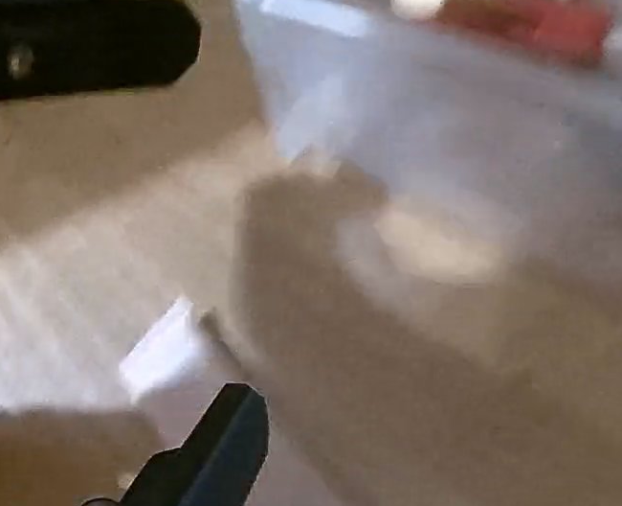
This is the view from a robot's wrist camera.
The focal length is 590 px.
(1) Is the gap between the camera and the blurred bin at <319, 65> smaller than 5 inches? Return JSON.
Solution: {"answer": false}
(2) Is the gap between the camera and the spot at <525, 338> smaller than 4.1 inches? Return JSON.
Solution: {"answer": false}
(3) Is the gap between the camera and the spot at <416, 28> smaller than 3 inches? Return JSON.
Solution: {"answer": false}
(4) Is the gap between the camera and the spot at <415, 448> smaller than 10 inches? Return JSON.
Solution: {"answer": true}
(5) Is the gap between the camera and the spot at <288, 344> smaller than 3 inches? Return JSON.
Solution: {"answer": false}
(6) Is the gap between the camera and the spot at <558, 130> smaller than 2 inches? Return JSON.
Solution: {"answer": false}
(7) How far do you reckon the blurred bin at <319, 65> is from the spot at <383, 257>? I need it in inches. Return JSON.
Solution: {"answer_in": 2.6}
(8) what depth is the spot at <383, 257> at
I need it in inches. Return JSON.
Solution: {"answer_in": 7.6}
